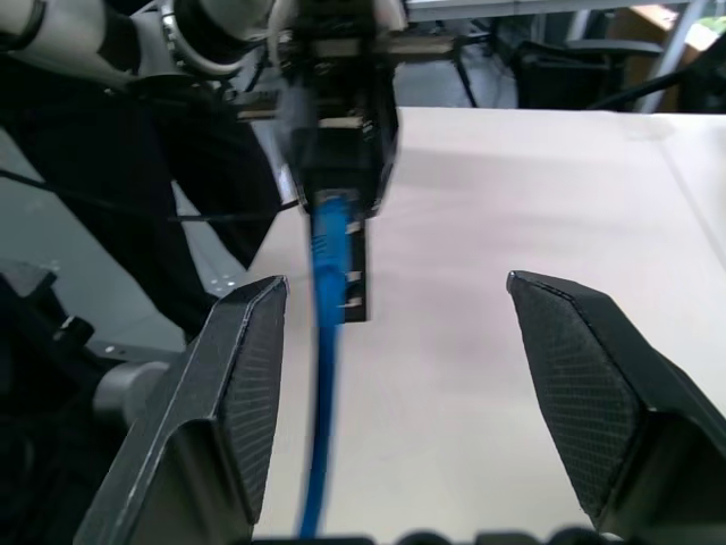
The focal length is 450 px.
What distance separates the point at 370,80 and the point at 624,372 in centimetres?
15.1

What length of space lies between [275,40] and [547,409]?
16.8 cm

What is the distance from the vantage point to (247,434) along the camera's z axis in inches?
2.71

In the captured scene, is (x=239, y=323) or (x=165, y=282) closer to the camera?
(x=239, y=323)

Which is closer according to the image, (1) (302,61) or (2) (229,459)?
(2) (229,459)

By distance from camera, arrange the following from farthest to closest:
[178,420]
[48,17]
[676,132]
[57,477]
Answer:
1. [676,132]
2. [57,477]
3. [48,17]
4. [178,420]

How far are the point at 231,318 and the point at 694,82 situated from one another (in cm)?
114.3

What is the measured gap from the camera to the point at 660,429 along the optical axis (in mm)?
59

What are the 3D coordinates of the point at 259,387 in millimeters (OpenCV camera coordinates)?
(-16, 19, 75)

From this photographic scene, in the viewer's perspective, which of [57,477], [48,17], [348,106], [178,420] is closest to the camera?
[178,420]

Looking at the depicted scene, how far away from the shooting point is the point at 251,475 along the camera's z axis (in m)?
0.070

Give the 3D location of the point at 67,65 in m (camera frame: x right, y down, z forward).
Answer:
(-0.186, -0.132, 0.283)

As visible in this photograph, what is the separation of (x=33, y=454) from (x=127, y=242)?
501mm

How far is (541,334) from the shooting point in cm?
8.7

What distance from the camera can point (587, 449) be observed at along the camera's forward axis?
70 millimetres

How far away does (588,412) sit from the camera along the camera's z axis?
2.76 inches

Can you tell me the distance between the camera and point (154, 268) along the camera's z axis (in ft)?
2.768

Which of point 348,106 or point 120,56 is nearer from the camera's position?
point 348,106

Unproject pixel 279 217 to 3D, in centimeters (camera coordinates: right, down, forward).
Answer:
(-7.5, -5.2, 43.0)

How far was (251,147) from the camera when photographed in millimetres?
854

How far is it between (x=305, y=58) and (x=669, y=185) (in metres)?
0.405

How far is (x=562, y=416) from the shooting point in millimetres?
78
